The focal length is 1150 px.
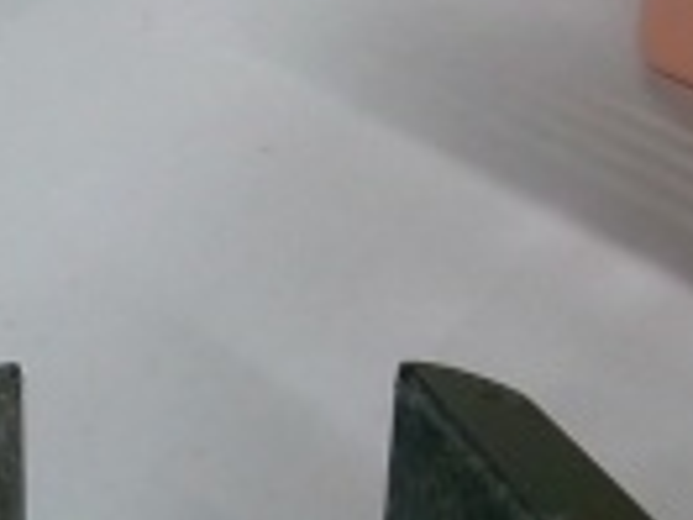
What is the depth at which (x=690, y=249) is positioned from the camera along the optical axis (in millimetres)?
168

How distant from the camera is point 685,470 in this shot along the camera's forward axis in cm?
14.9

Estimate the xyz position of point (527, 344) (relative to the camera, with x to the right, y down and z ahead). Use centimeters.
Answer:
(2.3, 1.2, 16.1)

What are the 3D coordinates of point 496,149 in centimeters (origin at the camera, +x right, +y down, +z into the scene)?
(2.1, -1.6, 18.2)

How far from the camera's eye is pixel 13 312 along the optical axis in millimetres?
171

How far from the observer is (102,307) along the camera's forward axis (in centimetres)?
17.0

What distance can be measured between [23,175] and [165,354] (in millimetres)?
45

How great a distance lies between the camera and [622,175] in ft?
0.580

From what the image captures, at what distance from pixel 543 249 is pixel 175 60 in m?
0.072

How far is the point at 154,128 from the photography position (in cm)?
19.0

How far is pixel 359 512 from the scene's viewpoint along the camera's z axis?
0.148 metres

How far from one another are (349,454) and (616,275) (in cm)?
4.5

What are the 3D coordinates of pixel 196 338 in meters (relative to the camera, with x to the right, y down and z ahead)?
(-0.022, 0.011, 0.165)

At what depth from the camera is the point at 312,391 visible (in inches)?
6.25

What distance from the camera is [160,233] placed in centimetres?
17.7
